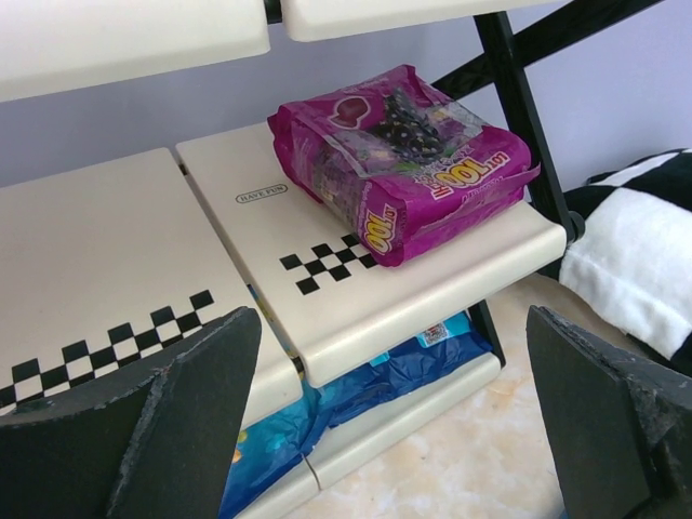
Q1. Nudging the top tier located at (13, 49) sideways with fingers on its left side in the camera's view: away from the gripper or toward the gripper?
A) toward the gripper B) away from the gripper
A1. A

Q2. Is the top tier neither left of the centre nor in the exact middle of the photo?
A) yes B) no
A2. B

